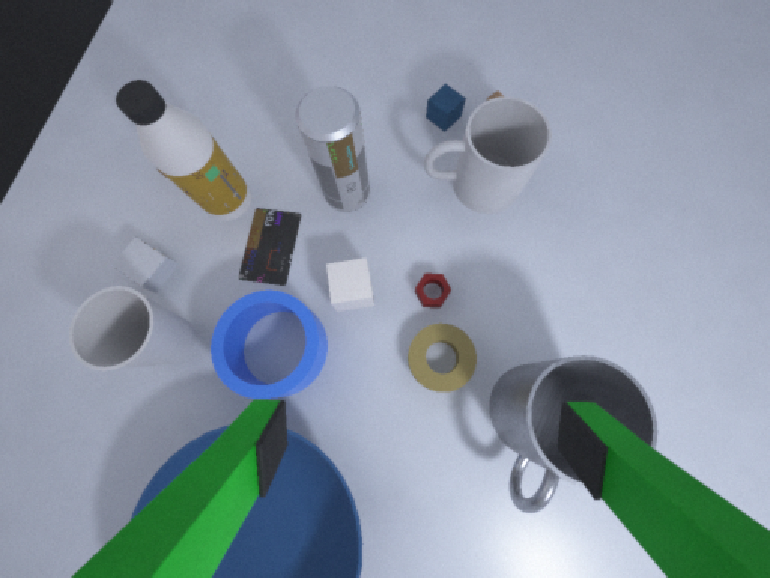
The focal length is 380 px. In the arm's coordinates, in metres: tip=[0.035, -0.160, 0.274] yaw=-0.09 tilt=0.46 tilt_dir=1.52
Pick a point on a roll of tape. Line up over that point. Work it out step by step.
Roll of tape: pixel (459, 349)
Going straight down, the gripper lands at: (404, 397)
Offset right in the picture: about 0.054 m
Offset up in the picture: about 0.045 m
Picture right, in the arm's axes = (cos(yaw), sin(yaw)) = (cos(-0.09), sin(-0.09)) = (0.996, -0.090)
Picture up, in the arm's axes = (-sin(yaw), cos(yaw)) = (0.090, 0.996)
Move = offset right * picture right + offset up * picture up = 0.054 * (0.996, -0.090) + 0.045 * (0.090, 0.996) = (0.058, 0.040) m
Target = tip + move = (0.035, -0.160) + (0.058, 0.040) = (0.093, -0.120) m
Distance to move = sqrt(0.058^2 + 0.040^2) = 0.070 m
Already lined up (within 0.02 m)? 0.070 >= 0.02, so no
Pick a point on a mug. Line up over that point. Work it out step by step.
Mug: pixel (546, 414)
Going straight down, the gripper lands at: (404, 397)
Offset right in the picture: about 0.137 m
Offset up in the picture: about -0.015 m
Picture right, in the arm's axes = (cos(yaw), sin(yaw)) = (cos(-0.09), sin(-0.09)) = (0.996, -0.090)
Picture up, in the arm's axes = (-sin(yaw), cos(yaw)) = (0.090, 0.996)
Move = offset right * picture right + offset up * picture up = 0.137 * (0.996, -0.090) + (-0.015) * (0.090, 0.996) = (0.135, -0.027) m
Target = tip + move = (0.035, -0.160) + (0.135, -0.027) = (0.170, -0.187) m
Distance to move = sqrt(0.135^2 + (-0.027)^2) = 0.138 m
Already lined up (within 0.02 m)? 0.138 >= 0.02, so no
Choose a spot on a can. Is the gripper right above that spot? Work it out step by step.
Can: pixel (336, 145)
Going straight down, the gripper lands at: (404, 397)
Offset right in the picture: about -0.056 m
Offset up in the picture: about 0.199 m
Picture right, in the arm's axes = (cos(yaw), sin(yaw)) = (cos(-0.09), sin(-0.09)) = (0.996, -0.090)
Picture up, in the arm's axes = (-sin(yaw), cos(yaw)) = (0.090, 0.996)
Move = offset right * picture right + offset up * picture up = -0.056 * (0.996, -0.090) + 0.199 * (0.090, 0.996) = (-0.038, 0.203) m
Target = tip + move = (0.035, -0.160) + (-0.038, 0.203) = (-0.003, 0.043) m
Distance to move = sqrt((-0.038)^2 + 0.203^2) = 0.207 m
Lined up (within 0.02 m)? 0.207 >= 0.02, so no
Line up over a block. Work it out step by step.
Block: pixel (351, 285)
Going straight down, the gripper lands at: (404, 397)
Offset right in the picture: about -0.052 m
Offset up in the picture: about 0.104 m
Picture right, in the arm's axes = (cos(yaw), sin(yaw)) = (cos(-0.09), sin(-0.09)) = (0.996, -0.090)
Picture up, in the arm's axes = (-sin(yaw), cos(yaw)) = (0.090, 0.996)
Move = offset right * picture right + offset up * picture up = -0.052 * (0.996, -0.090) + 0.104 * (0.090, 0.996) = (-0.042, 0.108) m
Target = tip + move = (0.035, -0.160) + (-0.042, 0.108) = (-0.007, -0.052) m
Distance to move = sqrt((-0.042)^2 + 0.108^2) = 0.116 m
Already lined up (within 0.02 m)? 0.116 >= 0.02, so no
